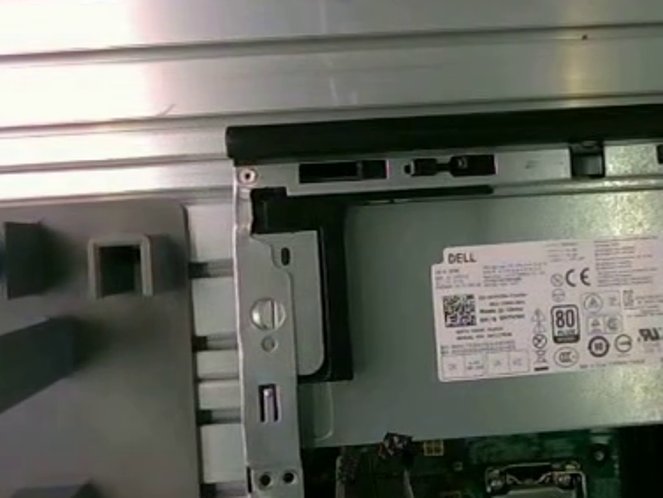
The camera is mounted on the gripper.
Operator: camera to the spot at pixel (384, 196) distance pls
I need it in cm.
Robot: The spot at pixel (384, 196) sits about 21.8 cm away.
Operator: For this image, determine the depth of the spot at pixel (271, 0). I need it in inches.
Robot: Looks like 14.8 in.
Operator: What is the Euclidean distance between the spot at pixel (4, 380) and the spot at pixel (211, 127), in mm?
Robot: About 166 mm apart.
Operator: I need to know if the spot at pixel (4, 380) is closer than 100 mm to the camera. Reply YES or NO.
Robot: NO
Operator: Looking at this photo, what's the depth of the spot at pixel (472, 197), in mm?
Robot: 222 mm.
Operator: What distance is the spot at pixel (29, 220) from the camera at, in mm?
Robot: The camera is 371 mm from the spot at pixel (29, 220).
